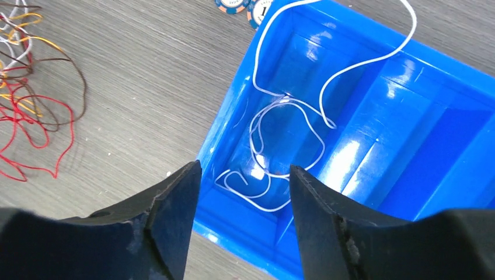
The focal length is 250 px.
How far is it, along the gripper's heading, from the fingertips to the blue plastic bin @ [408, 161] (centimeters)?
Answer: About 6cm along the axis.
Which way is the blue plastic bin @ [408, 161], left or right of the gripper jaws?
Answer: Should be right.
